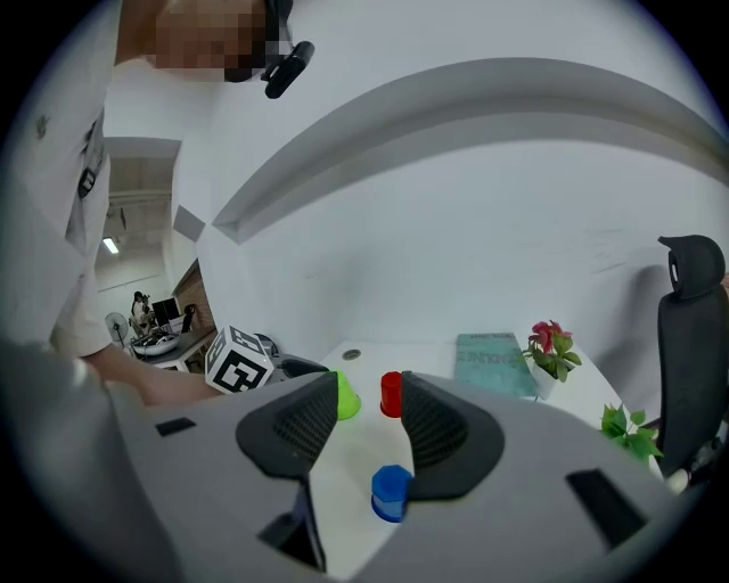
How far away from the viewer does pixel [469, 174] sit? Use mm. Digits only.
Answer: 372
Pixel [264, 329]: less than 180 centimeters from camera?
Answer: yes
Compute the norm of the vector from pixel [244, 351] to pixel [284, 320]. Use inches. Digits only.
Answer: 30.4
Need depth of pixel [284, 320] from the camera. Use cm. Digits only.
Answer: 87.2
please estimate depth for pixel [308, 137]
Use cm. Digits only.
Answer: 40.2
